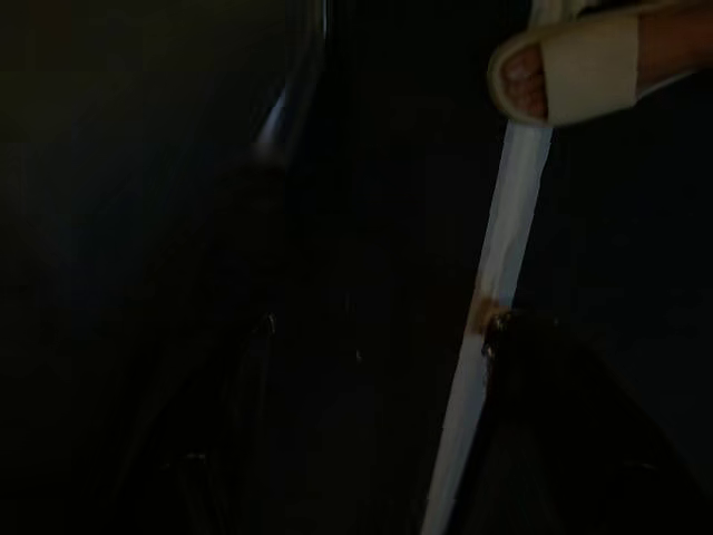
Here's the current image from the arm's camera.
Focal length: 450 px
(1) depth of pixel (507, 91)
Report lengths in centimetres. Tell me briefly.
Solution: Depth: 50 cm.
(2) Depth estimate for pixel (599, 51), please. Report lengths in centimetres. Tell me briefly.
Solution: The camera is 46 cm from pixel (599, 51).
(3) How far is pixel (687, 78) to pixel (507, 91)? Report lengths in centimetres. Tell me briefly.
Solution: Around 22 cm, point to point.
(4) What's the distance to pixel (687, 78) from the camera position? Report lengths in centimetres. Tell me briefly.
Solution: It's 52 cm away.
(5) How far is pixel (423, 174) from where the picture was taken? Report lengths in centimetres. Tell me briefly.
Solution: It's roughly 57 cm from the lens.
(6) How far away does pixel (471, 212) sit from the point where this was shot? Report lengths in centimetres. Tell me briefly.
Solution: It's roughly 54 cm from the lens.
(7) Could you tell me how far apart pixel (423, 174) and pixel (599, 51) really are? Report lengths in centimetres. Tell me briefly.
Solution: Straight line: 22 cm.
